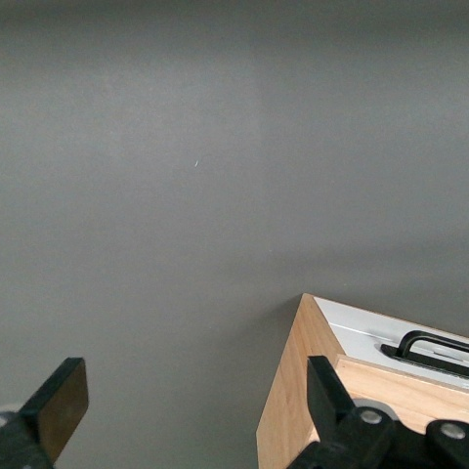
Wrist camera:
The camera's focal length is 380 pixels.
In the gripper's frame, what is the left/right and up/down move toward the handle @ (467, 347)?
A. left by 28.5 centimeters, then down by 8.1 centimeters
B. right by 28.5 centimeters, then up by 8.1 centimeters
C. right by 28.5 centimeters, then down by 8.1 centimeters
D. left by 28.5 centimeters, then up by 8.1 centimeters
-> C. right by 28.5 centimeters, then down by 8.1 centimeters
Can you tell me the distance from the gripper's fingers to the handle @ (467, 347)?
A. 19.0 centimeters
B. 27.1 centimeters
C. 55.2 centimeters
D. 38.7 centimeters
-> D. 38.7 centimeters
